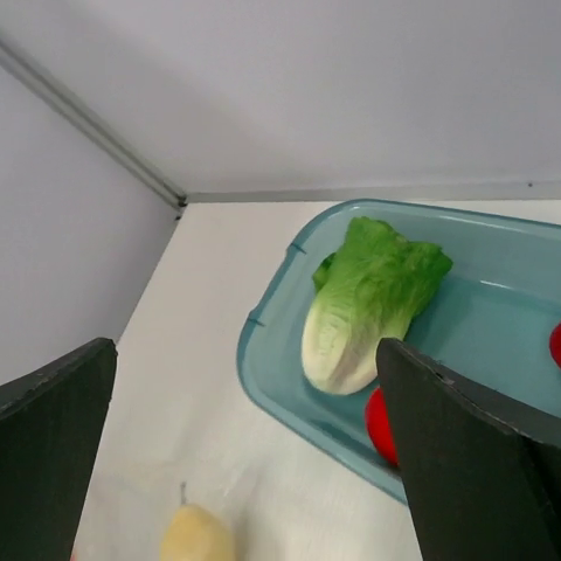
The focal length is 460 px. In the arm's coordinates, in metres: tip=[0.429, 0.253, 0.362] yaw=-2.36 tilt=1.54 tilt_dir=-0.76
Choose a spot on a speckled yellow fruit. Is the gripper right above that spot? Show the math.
Speckled yellow fruit: pixel (195, 537)
Spot straight below the gripper: (472, 518)
Gap right in the image ≈ -0.238 m
Gap up in the image ≈ -0.002 m
Image right, in the arm's axes = (cos(yaw), sin(yaw)) = (cos(-2.36), sin(-2.36)) = (-0.710, -0.704)
Image up, in the arm's axes = (-sin(yaw), cos(yaw)) = (0.704, -0.710)
Move = gap right × image right + gap up × image up = -0.238 × (-0.710, -0.704) + (-0.002) × (0.704, -0.710) = (0.168, 0.169) m
Goal = tip + move = (0.429, 0.253) + (0.168, 0.169) = (0.597, 0.422) m
Distance to move = √(0.168² + 0.169²) = 0.238 m
Lined up (within 0.02 m)? 0.238 ≥ 0.02, so no
